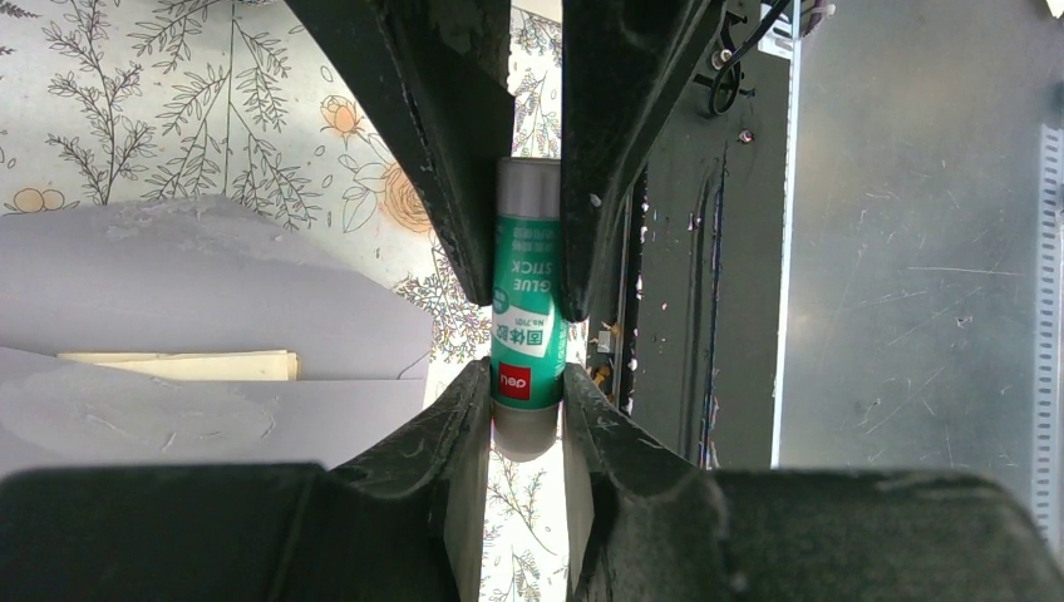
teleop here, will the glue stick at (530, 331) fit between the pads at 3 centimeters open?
yes
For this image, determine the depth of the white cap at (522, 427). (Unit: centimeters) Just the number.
13.5
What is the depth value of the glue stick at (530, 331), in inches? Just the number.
5.1
